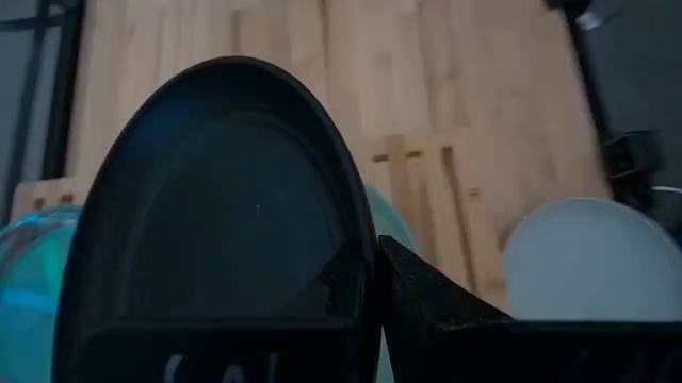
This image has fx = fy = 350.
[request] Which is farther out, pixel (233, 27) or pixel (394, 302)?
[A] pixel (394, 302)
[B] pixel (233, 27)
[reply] B
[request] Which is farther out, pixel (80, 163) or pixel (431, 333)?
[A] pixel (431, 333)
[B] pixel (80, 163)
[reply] B
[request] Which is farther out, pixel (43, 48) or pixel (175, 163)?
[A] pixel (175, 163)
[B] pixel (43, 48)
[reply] B
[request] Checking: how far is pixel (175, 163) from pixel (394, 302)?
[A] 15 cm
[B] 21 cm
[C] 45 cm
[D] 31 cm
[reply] A
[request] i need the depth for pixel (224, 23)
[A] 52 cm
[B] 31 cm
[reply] A
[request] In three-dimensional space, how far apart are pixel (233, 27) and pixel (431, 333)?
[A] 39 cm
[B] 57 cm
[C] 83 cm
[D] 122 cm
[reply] B
